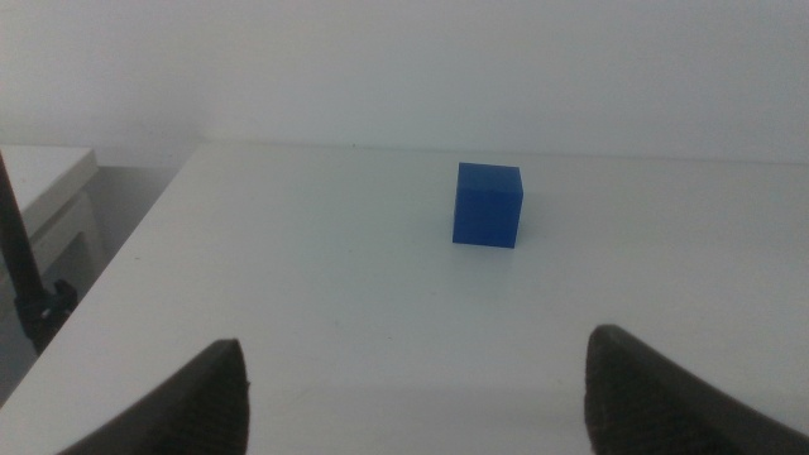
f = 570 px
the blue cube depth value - 45 centimeters
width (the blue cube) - 5 centimeters
